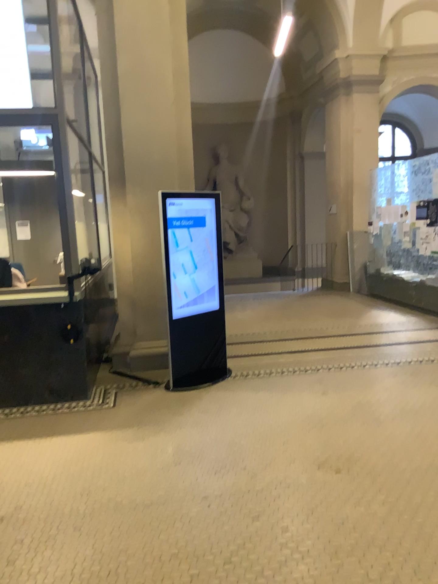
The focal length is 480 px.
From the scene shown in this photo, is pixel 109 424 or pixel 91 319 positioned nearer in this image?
pixel 109 424

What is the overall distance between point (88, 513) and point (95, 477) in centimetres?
39

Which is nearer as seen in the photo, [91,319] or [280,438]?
[280,438]

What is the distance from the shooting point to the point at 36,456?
3.28m

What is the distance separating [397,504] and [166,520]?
3.99 ft

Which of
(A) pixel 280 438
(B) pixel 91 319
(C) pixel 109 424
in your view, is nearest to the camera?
(A) pixel 280 438

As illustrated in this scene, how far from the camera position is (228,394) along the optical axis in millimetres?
4277

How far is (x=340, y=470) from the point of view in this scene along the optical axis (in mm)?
2934

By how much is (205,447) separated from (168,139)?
314 cm

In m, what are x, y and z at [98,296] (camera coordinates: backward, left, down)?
(-4.32, 1.07, 0.10)

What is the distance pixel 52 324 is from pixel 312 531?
2799mm

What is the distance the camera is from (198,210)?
15.3 feet

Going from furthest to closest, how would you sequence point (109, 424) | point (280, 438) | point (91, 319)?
point (91, 319) > point (109, 424) > point (280, 438)

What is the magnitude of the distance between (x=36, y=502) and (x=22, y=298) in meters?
1.91

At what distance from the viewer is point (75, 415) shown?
3.96m

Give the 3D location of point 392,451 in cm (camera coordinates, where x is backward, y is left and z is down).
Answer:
(-313, -113, 108)

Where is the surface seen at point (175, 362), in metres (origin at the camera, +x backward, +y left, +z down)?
(-4.43, 0.39, 0.71)

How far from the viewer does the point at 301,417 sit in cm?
371

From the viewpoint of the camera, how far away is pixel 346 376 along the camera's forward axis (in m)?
4.61

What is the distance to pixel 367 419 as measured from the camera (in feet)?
11.9

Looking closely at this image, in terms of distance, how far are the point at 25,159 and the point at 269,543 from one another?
3.86 m

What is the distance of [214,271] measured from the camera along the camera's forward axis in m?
4.89
